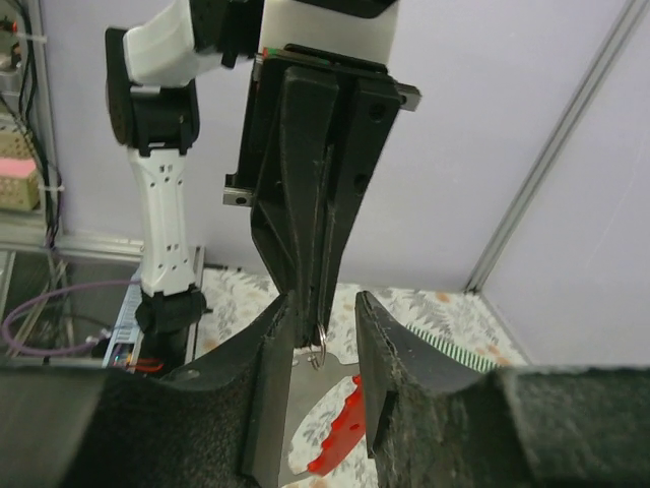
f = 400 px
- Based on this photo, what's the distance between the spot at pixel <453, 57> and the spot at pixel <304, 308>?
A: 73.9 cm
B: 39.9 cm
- A
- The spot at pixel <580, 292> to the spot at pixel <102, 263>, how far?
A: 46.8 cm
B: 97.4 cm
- B
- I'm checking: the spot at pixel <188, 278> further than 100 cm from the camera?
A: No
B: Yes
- A
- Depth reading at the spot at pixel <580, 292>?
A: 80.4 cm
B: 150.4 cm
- A
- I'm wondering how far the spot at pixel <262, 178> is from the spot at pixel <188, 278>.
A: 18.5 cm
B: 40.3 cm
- B
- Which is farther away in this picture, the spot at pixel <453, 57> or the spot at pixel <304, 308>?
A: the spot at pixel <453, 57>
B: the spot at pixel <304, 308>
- A
